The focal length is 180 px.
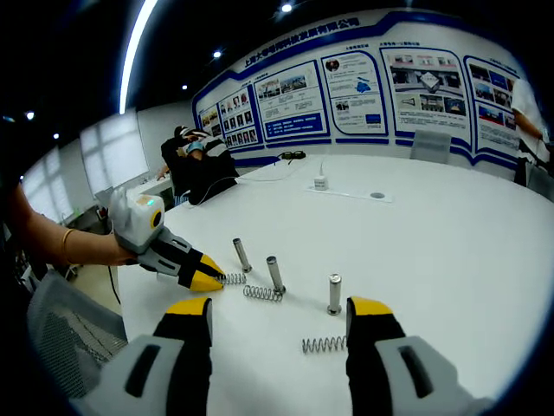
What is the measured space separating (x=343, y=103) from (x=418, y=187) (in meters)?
1.895

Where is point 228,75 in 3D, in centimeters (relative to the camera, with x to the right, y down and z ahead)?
(-98.9, -266.7, 266.4)

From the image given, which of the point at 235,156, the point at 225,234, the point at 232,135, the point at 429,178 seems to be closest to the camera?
the point at 225,234

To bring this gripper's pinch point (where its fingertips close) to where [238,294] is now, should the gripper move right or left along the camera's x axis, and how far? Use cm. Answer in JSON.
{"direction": "left", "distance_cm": 6.3}

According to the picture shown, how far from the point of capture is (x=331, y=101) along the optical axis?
1901 millimetres

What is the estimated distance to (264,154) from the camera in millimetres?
3135

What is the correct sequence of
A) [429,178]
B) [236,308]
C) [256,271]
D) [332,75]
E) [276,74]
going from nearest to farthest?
1. [236,308]
2. [256,271]
3. [429,178]
4. [332,75]
5. [276,74]

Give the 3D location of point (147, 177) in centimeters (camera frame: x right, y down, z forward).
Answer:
(-319.3, -88.9, 347.2)

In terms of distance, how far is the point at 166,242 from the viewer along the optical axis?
24.1cm

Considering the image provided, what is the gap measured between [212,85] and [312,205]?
13.597 ft

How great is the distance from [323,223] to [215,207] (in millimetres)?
371

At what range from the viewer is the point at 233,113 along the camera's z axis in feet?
10.107

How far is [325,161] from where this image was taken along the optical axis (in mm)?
921

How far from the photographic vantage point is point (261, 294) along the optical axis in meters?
0.230

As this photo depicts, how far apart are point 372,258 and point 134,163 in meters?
4.851

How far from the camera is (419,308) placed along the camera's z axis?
146 millimetres

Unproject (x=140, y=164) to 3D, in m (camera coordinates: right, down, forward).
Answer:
(-3.365, -1.204, 3.319)

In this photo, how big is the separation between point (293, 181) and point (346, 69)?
6.350 feet

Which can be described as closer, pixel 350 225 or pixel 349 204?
pixel 350 225

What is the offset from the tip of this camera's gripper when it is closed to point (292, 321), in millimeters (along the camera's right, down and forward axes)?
(10, 63, 59)

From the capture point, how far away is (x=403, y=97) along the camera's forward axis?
130.5 cm

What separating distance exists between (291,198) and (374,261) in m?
0.326

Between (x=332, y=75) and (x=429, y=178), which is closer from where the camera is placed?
(x=429, y=178)

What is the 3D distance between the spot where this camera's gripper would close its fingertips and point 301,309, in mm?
92

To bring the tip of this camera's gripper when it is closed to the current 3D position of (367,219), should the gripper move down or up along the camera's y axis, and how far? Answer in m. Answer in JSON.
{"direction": "up", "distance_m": 0.050}

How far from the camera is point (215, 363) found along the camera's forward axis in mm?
139

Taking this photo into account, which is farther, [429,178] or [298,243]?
[429,178]
